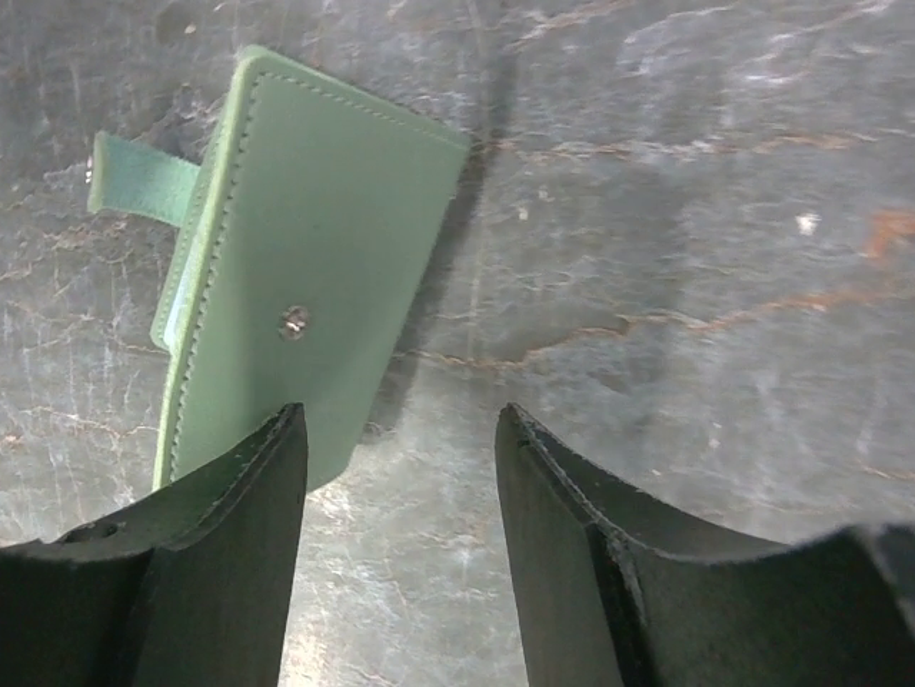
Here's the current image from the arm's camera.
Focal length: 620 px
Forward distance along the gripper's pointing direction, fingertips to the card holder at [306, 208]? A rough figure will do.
1 inch
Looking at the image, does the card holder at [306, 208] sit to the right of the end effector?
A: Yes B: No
B
